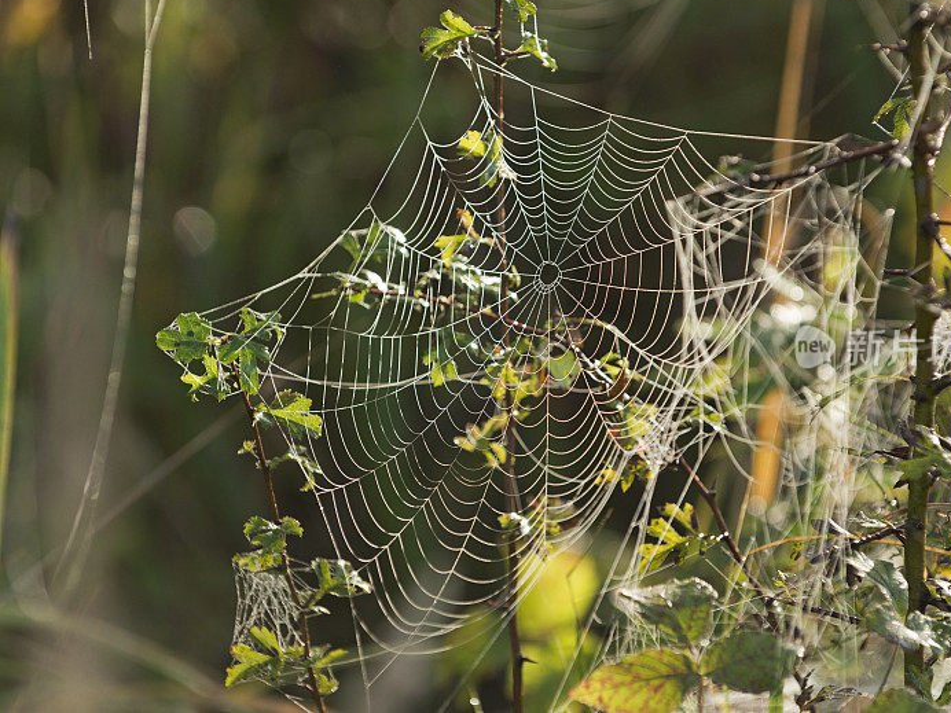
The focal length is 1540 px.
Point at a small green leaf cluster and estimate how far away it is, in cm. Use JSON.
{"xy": [221, 352], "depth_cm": 71.8}
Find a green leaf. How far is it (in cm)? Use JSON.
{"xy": [749, 661], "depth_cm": 67.1}
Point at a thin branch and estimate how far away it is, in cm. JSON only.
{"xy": [799, 171], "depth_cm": 68.1}
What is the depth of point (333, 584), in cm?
76.0
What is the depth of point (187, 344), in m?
0.719
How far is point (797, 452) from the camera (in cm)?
103.1
